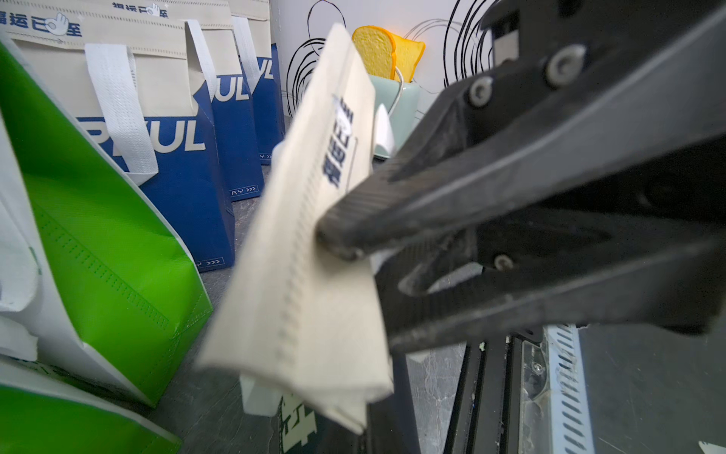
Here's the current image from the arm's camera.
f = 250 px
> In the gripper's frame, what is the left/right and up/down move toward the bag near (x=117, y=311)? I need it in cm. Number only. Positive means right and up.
(-17.5, -4.3)
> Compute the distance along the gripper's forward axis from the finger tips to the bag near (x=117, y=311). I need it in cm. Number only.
7.5
